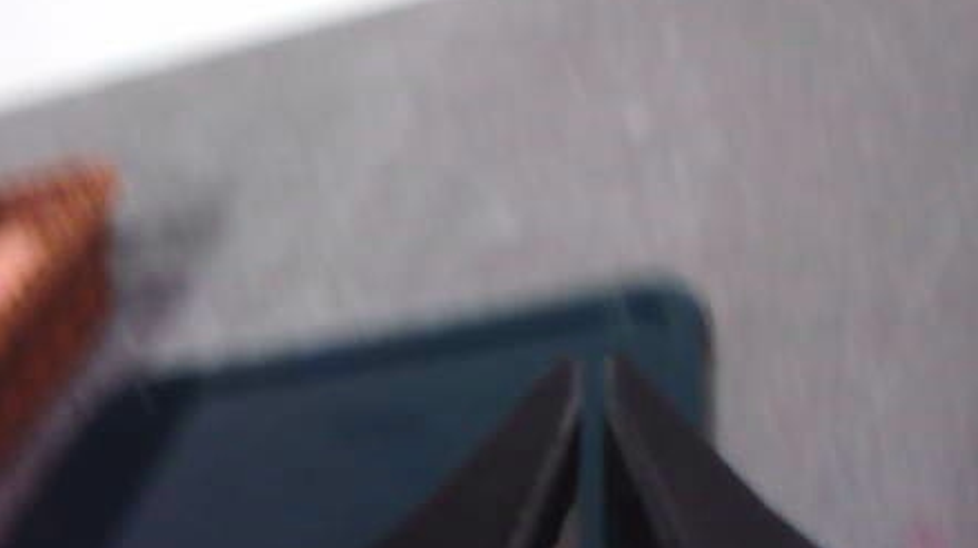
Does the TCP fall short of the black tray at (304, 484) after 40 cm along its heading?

Nope

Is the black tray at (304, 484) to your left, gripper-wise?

Yep

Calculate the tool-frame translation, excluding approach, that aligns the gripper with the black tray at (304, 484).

Left by 9.9 cm, down by 16.5 cm

